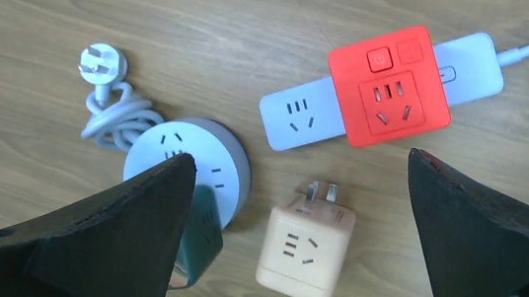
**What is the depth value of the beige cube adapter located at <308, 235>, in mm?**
264 millimeters.

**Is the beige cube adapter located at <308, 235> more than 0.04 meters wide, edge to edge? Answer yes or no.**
Yes.

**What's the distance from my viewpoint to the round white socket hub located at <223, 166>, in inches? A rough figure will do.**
12 inches.

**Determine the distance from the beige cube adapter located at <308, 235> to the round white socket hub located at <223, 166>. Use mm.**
88 millimeters.

